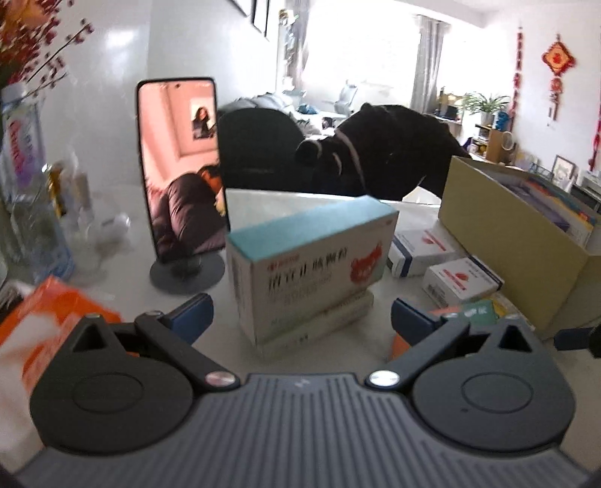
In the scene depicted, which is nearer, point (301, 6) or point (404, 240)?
point (404, 240)

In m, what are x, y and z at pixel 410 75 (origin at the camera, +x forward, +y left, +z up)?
(3.934, -1.811, 2.644)

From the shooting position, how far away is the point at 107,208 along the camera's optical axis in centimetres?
39.7

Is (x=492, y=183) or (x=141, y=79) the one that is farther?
(x=141, y=79)

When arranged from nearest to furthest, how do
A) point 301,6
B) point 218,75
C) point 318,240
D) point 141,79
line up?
point 318,240, point 141,79, point 218,75, point 301,6

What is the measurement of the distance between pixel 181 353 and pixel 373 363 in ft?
0.589

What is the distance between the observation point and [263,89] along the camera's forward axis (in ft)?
8.548

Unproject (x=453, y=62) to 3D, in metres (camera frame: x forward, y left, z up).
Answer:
(3.507, -2.504, 2.820)

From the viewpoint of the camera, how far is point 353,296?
23.8cm

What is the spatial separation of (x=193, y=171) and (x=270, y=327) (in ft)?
0.480

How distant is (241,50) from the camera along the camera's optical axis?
155.4 cm

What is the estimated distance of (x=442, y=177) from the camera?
990 mm

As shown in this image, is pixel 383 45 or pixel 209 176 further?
pixel 383 45

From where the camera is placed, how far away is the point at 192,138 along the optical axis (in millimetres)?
223

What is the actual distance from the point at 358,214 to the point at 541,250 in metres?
0.207

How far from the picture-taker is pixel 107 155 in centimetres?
51.4

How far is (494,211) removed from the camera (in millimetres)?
294

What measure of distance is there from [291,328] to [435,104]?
511.2 centimetres

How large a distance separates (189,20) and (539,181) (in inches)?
45.86

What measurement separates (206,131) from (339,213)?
5.45 inches

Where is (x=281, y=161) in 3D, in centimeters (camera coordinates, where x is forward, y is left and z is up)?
(109.0, 8.2, 27.9)

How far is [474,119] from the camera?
309.0 cm

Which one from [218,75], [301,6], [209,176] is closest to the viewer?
[209,176]
